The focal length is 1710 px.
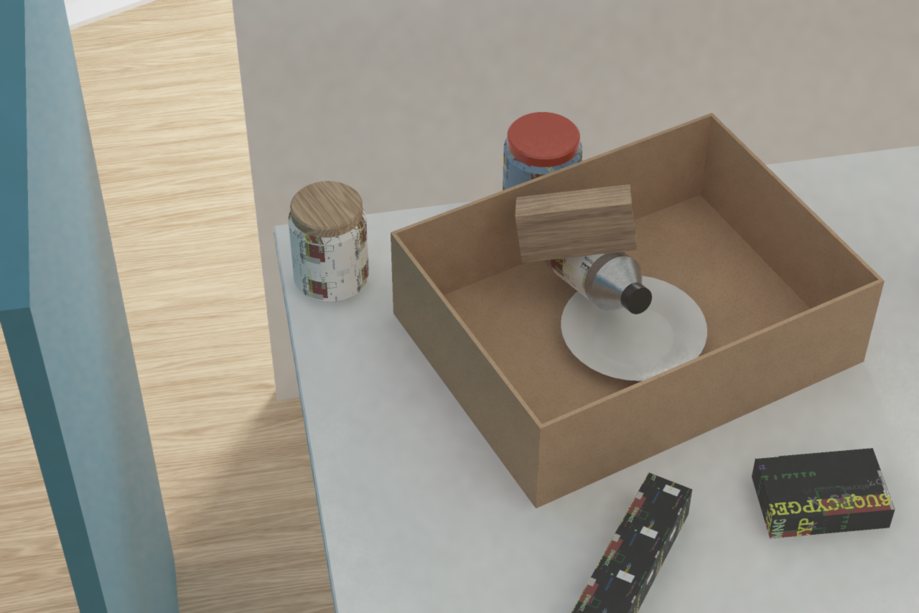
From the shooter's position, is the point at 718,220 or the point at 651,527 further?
the point at 718,220

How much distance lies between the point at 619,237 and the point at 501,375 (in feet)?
0.768

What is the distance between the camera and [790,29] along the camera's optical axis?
2.236 m

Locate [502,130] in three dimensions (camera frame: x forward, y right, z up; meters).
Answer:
(2.267, 0.057, 0.233)

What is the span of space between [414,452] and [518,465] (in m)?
0.113

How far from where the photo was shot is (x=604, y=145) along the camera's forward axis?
232.0 cm

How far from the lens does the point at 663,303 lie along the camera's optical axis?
1837 millimetres

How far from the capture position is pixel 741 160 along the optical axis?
1.865m

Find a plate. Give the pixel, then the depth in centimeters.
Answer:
[636,335], 181.2 centimeters

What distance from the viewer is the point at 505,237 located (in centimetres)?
184.7

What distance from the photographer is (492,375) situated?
5.367 ft

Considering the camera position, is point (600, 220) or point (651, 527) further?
point (600, 220)

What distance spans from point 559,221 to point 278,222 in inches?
25.62

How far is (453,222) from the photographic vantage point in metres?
1.789

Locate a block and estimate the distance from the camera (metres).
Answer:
[576,223], 1.759 metres

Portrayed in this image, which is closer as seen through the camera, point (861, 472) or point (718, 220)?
point (861, 472)

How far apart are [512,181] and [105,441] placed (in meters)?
0.577

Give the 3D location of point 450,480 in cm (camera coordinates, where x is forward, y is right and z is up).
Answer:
(168.4, -0.9, -17.1)

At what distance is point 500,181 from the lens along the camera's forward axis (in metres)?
2.332
